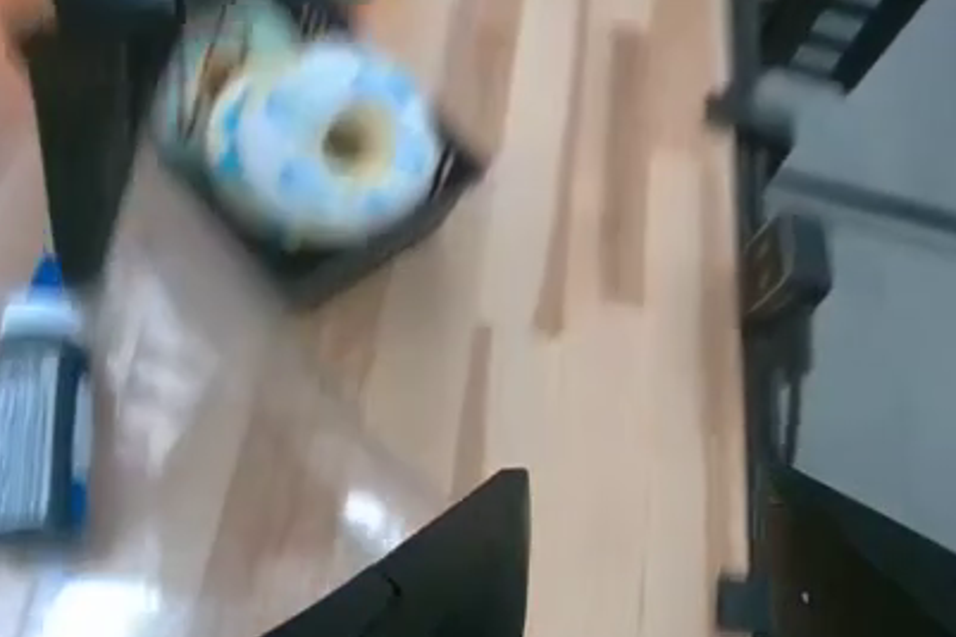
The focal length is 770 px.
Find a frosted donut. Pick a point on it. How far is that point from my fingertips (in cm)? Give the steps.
Where the fingertips would meet: at (653, 500), depth ≈ 11.0 cm
Frosted donut: at (320, 132), depth ≈ 31.8 cm
Forward = object depth - fingertip depth = 31.8 - 11.0 = 20.8 cm
Right of the fingertips ≈ -11.8 cm
Down from the fingertips ≈ -11.5 cm
Total distance = √(forward² + right² + down²) = √(20.8² + (-11.8)² + (-11.5)²) = 26.5 cm
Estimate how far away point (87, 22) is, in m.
0.156
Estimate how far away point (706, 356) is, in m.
0.414
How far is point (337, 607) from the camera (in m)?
0.066
